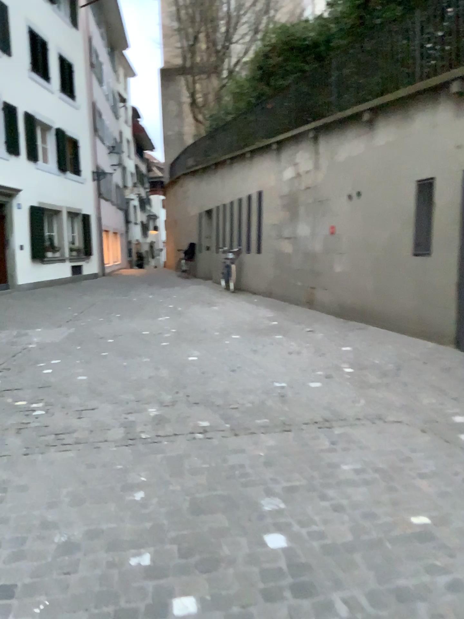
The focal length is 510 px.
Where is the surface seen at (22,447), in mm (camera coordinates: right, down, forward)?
(-1466, 1013, 3578)

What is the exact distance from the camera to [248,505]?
8.46 feet

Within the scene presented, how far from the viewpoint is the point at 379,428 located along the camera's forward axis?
140 inches

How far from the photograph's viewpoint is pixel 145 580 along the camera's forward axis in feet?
6.71

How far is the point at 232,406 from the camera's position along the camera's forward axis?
4.23 m

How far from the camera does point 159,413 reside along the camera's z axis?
414 centimetres

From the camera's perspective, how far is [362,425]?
11.9 feet

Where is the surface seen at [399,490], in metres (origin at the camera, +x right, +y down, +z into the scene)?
(0.87, 0.97, 2.64)

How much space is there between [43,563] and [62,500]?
0.57 m

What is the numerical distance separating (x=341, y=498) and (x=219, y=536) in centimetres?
67

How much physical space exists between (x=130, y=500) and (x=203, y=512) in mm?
430

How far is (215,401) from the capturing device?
14.4 ft

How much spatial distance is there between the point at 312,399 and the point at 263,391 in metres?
0.48

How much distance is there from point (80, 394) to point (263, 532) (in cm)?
294

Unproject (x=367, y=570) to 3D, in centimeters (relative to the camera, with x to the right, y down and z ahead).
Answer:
(54, 107, 203)

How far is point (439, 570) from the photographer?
201 centimetres

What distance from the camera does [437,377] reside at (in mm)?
4789
